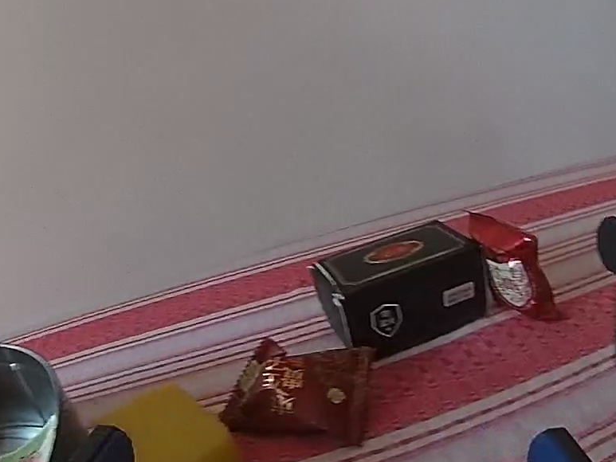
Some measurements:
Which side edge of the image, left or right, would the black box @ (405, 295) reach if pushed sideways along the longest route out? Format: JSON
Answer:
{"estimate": "left"}
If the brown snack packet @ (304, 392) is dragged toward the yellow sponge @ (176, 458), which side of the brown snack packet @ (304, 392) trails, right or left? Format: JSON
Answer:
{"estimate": "right"}
